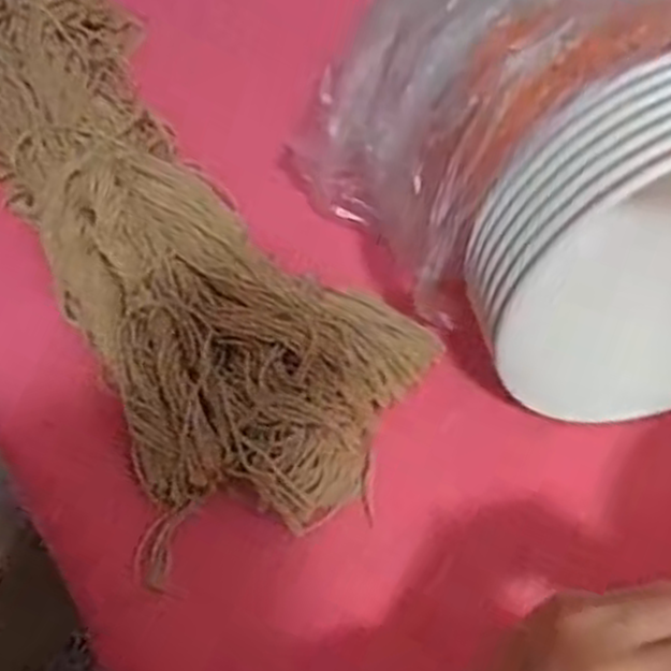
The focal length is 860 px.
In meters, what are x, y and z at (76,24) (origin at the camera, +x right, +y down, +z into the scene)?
(-0.159, -0.191, 0.546)

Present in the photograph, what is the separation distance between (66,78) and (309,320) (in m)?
0.212

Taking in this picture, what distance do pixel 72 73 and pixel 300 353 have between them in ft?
0.748

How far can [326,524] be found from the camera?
0.381 m

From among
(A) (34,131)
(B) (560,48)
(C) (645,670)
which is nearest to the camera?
(C) (645,670)

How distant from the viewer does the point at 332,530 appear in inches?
15.00

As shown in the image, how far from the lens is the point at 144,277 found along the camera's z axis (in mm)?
425

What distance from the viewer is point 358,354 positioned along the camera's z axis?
1.332 ft

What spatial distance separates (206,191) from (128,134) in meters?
0.066

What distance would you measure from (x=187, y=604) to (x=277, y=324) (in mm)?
134

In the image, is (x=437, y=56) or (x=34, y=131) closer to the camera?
(x=437, y=56)

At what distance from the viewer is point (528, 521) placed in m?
0.397

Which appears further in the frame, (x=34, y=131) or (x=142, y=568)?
(x=34, y=131)

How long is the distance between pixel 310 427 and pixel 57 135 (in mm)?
226

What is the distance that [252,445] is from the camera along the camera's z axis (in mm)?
381

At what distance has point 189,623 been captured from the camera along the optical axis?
359mm

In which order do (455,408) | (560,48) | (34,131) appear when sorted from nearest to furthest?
(560,48) → (455,408) → (34,131)

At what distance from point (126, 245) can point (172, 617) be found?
0.616ft

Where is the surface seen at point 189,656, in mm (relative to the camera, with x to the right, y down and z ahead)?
(-62, 136, 354)

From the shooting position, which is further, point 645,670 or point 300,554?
point 300,554

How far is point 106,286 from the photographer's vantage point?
1.418 ft

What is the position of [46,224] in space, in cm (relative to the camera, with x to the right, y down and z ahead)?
(-15.2, -5.8, 45.8)

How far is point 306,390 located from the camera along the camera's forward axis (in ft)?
1.244
